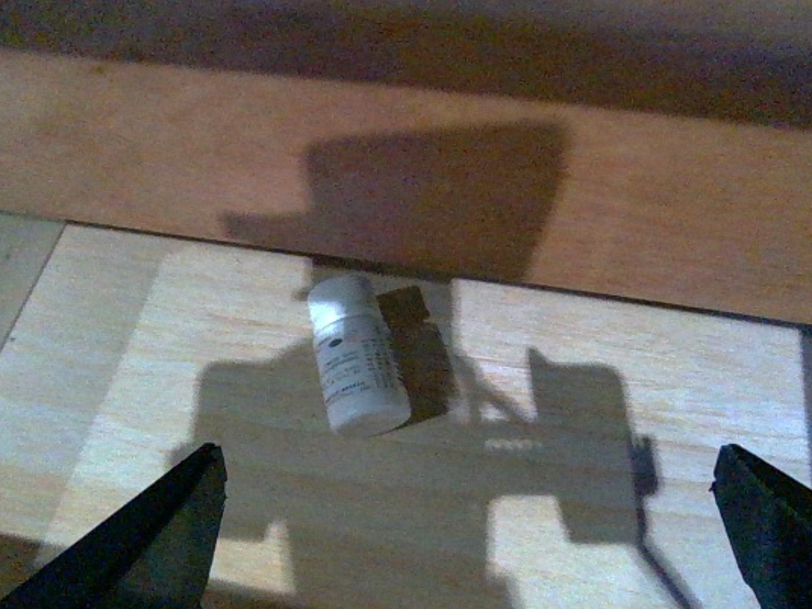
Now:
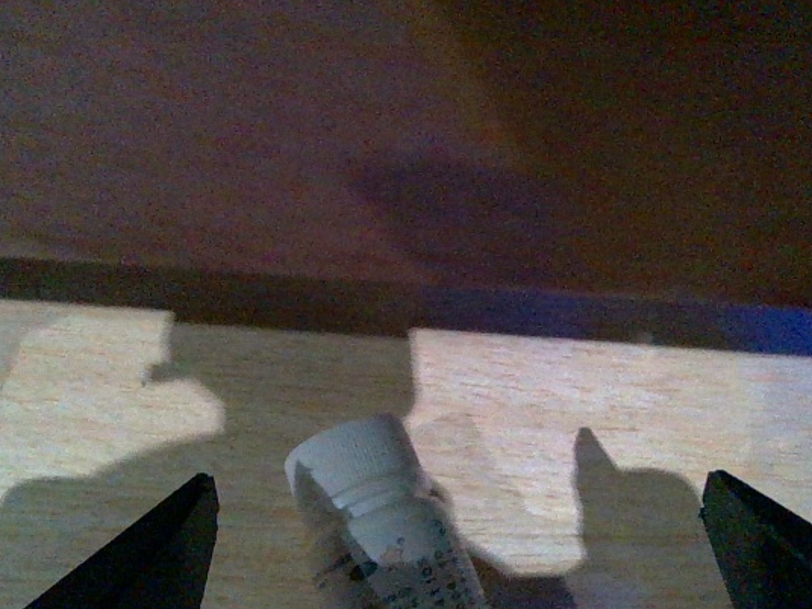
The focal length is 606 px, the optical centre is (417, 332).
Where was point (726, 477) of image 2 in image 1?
on the gripper
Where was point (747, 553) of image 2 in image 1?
on the gripper
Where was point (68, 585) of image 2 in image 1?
on the gripper
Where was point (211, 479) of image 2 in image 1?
on the gripper
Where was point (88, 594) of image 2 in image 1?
on the gripper
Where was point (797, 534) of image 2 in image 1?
on the gripper
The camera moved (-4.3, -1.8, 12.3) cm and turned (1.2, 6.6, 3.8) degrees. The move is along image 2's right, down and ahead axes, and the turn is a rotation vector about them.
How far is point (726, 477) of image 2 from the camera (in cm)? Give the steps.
Match in image 1: it moves with the camera, so can't triangulate
Depth: about 9.7 cm
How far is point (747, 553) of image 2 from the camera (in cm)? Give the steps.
Match in image 1: it moves with the camera, so can't triangulate
Depth: about 9.0 cm
